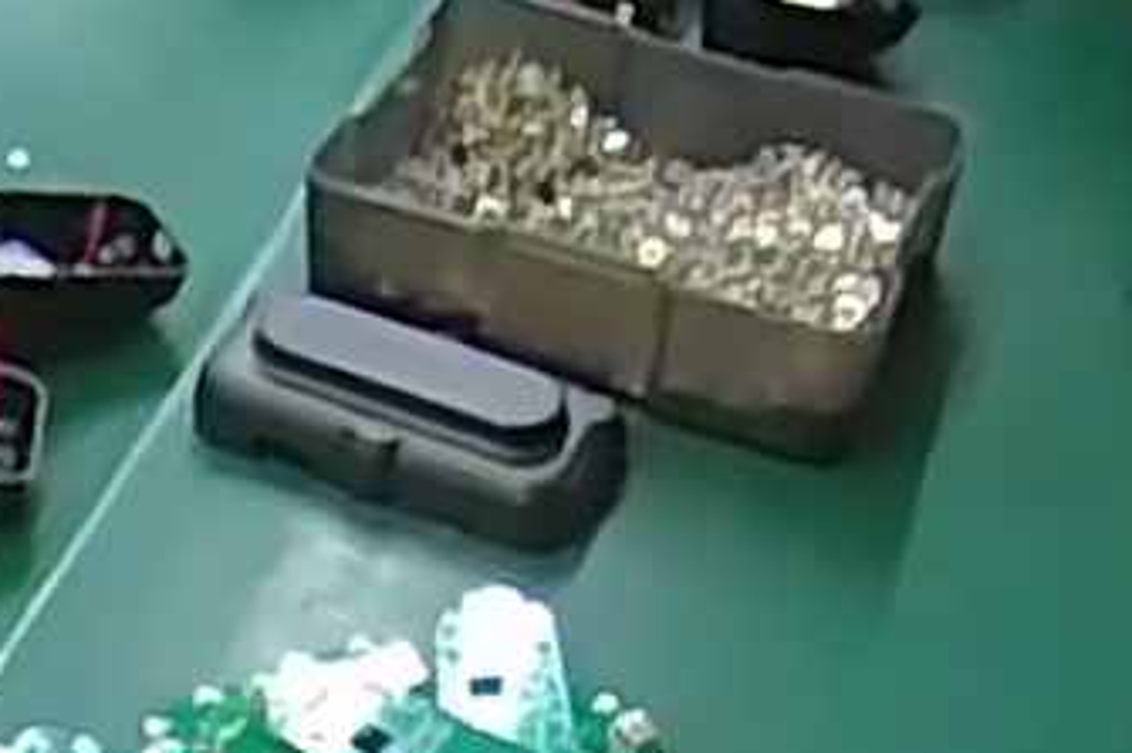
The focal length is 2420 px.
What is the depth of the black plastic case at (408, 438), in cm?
61.4
